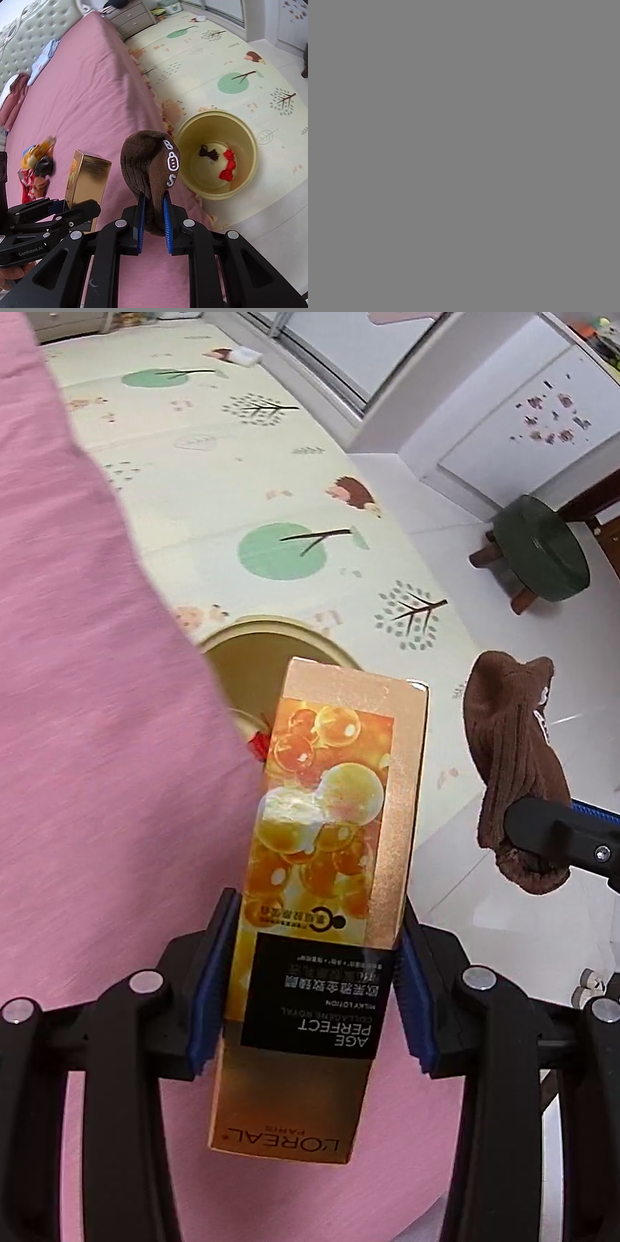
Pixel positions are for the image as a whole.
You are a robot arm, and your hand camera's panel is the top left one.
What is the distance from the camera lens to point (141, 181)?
0.383 ft

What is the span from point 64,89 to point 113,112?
12.73 inches

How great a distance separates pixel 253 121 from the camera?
62.0cm

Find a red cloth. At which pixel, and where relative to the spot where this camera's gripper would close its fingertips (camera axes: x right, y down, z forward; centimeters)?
(228, 166), offset (35.0, 1.3, 49.2)

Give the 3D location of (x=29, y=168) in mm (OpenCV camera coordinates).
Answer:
(-406, 40, 343)

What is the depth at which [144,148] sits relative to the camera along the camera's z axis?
11.9 cm

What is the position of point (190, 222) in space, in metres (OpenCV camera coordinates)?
(0.022, 0.041, 0.078)

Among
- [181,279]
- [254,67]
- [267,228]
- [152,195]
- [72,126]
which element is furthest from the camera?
[254,67]

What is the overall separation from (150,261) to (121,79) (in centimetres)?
42.1

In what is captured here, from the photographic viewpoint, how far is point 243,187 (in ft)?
1.202

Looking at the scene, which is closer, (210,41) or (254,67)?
(254,67)

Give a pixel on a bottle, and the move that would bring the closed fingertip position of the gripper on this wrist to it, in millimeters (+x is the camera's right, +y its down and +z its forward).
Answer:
[43,148], offset (-339, -61, 226)

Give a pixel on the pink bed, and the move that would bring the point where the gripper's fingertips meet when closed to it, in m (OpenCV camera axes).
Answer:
(78, 95), offset (-0.232, -0.225, 0.251)

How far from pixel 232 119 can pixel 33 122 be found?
0.897 meters

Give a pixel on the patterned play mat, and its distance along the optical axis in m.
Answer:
[224,59], 0.745 m

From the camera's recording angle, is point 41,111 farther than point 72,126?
Yes

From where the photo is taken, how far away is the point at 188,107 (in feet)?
2.576

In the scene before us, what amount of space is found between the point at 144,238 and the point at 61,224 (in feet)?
0.456

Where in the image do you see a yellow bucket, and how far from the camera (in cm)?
(246,180), 37.3 cm

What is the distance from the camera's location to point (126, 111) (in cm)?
29.9

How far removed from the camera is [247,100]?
2.130 ft

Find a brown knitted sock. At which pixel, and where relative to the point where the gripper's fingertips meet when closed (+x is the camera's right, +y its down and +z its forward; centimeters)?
(151, 161), offset (-0.2, -3.5, -0.9)

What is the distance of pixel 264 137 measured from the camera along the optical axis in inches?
22.91
